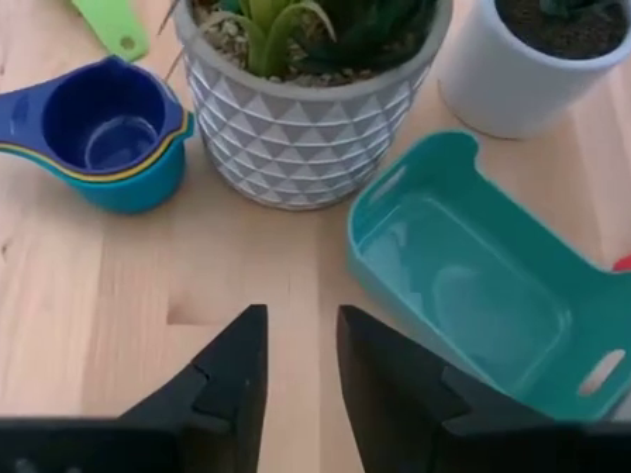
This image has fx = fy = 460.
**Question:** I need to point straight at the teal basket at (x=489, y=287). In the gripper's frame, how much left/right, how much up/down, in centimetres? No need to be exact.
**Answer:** right by 13cm, down by 7cm

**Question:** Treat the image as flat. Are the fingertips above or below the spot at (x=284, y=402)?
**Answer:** above

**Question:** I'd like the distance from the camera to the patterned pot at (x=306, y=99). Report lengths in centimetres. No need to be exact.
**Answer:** 19cm

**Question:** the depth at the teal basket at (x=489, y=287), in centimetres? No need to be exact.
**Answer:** 29cm

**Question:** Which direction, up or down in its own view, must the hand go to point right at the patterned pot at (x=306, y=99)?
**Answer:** up

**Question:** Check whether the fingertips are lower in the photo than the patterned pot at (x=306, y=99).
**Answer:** yes

